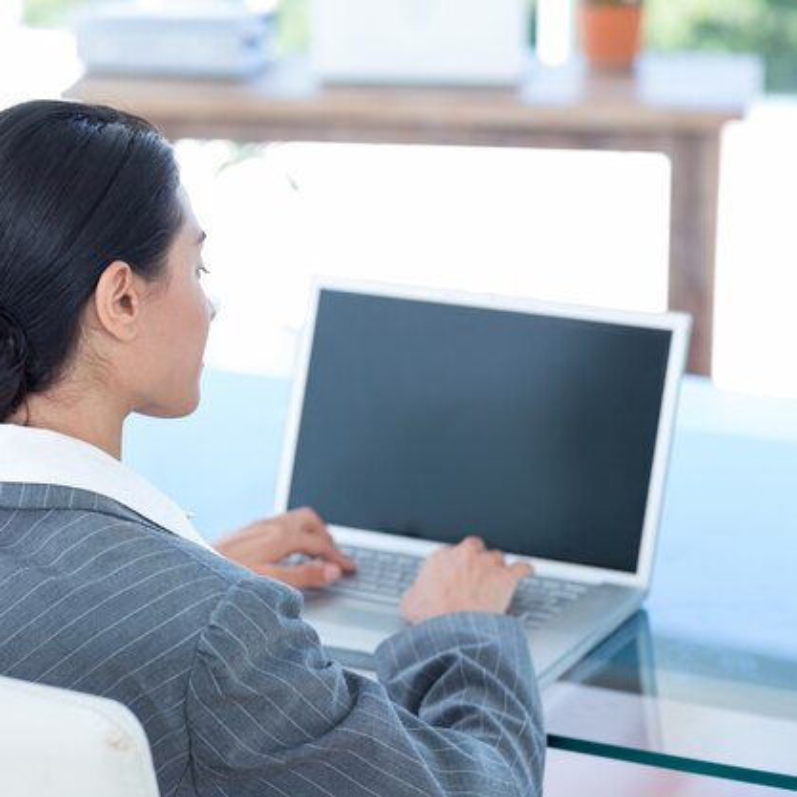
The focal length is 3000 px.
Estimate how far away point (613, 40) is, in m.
4.640
